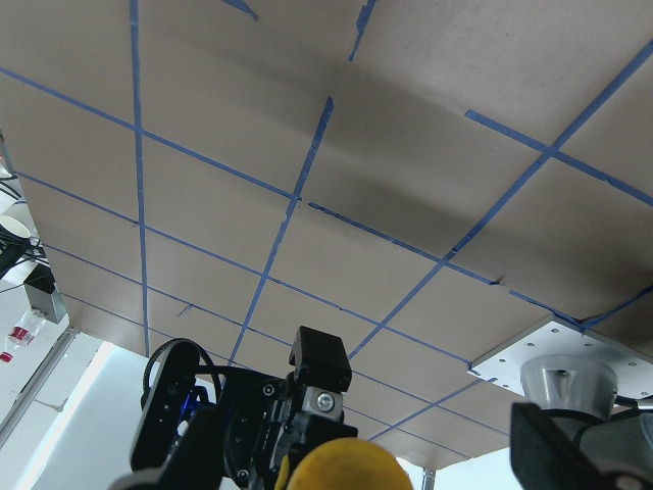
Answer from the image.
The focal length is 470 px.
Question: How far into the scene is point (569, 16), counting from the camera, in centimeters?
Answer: 40.8

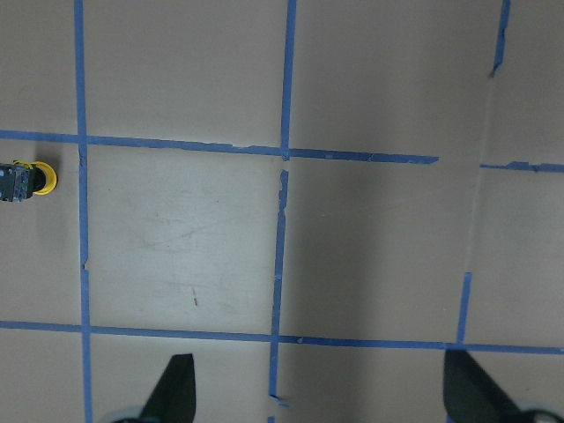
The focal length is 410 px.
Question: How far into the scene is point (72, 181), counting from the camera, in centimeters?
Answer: 49.0

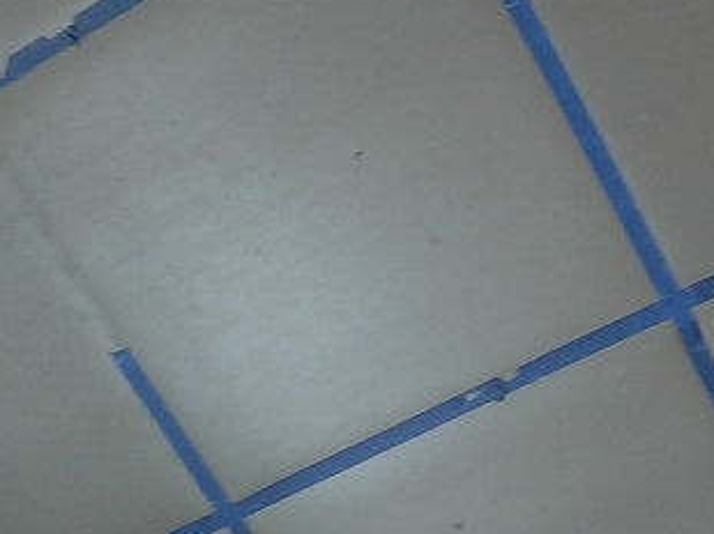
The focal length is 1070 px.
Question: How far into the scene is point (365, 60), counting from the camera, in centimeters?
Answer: 46.9

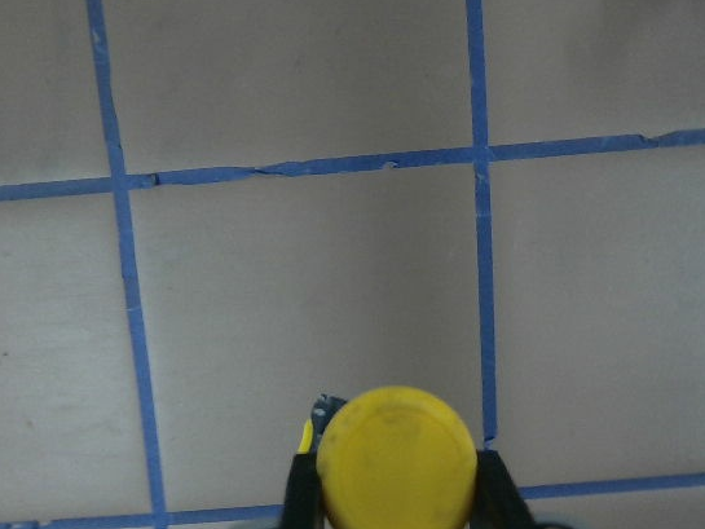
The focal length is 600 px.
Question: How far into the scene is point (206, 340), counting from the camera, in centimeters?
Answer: 41.3

